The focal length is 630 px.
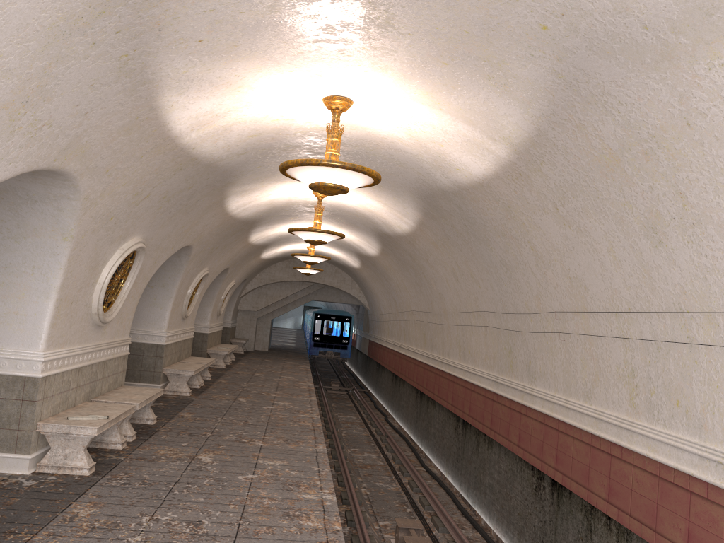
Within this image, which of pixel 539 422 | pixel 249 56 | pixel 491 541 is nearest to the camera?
pixel 249 56

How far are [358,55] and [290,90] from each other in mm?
1031

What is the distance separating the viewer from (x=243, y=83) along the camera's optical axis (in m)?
5.55

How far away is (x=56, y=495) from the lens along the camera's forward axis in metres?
5.75

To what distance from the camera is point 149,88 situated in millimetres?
4898

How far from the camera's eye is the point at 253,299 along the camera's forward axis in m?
25.9

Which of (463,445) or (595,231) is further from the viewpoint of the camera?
(463,445)

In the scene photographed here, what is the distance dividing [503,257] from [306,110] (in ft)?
10.4

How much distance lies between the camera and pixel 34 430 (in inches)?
252

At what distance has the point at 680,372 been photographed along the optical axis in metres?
4.85

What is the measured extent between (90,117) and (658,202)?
4.23 metres

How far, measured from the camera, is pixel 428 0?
4061 mm

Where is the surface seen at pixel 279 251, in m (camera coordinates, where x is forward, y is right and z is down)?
(20.93, -2.75, -0.67)

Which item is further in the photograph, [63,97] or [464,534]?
[464,534]

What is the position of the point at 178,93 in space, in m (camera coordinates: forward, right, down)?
(5.26, -1.54, -1.49)

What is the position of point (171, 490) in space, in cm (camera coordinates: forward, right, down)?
(626, -190, 218)

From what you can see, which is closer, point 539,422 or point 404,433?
point 539,422

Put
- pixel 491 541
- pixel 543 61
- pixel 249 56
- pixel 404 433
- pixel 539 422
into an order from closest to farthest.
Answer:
pixel 543 61 → pixel 249 56 → pixel 539 422 → pixel 491 541 → pixel 404 433

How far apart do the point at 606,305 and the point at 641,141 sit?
208 cm

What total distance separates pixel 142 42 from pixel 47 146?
113 cm

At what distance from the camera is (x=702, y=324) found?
451 cm

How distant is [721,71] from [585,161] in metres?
1.70

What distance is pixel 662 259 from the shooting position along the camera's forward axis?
15.6 ft
